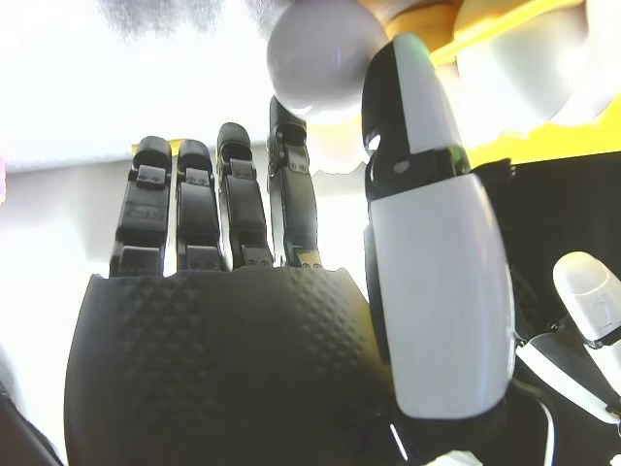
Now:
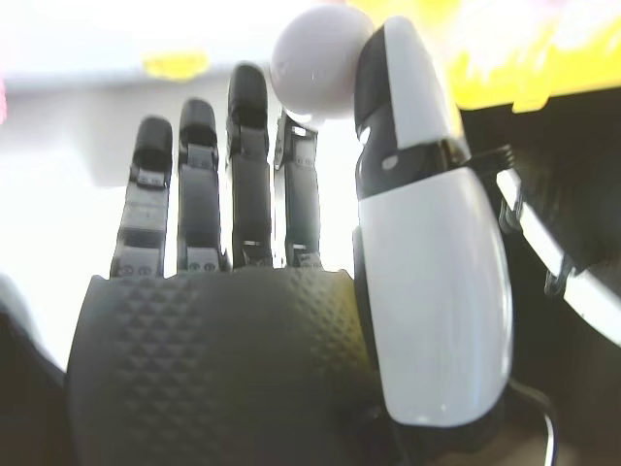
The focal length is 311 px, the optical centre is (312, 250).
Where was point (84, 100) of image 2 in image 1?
[80, 175]
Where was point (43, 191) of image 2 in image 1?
[36, 256]
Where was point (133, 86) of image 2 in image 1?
[125, 162]
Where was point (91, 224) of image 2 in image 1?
[79, 285]
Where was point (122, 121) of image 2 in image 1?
[114, 192]
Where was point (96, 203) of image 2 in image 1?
[85, 265]
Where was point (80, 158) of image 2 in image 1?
[72, 226]
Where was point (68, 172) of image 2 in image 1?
[61, 238]
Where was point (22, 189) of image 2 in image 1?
[17, 255]
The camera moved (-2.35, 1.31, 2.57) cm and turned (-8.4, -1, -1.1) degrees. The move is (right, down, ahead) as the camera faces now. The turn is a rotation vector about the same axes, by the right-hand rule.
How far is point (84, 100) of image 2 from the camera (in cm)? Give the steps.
Same point in image 1: (80, 175)
Lens distortion: too large to triangulate
Depth by eye ≈ 29.5 cm
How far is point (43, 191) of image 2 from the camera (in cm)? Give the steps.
Same point in image 1: (36, 256)
Lens distortion: too large to triangulate
Depth by eye ≈ 31.1 cm
